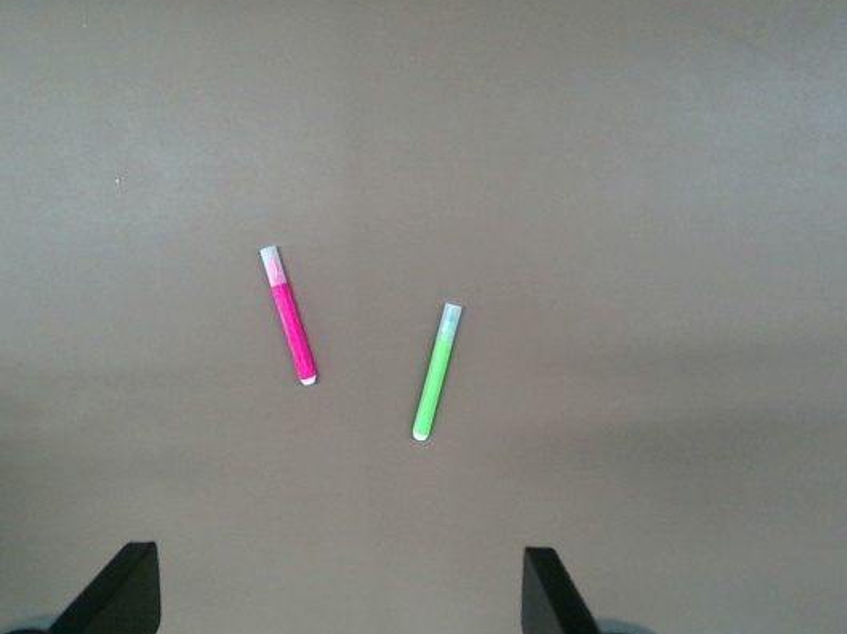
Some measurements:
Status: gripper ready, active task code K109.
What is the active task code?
The code is K109.
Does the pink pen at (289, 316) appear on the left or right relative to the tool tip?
left
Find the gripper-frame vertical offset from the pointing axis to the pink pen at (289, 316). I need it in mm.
up by 31
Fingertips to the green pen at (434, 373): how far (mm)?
414
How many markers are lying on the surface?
There are two markers on the surface.
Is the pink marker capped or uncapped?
The pink marker is capped.
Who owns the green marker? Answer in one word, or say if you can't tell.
Unknown
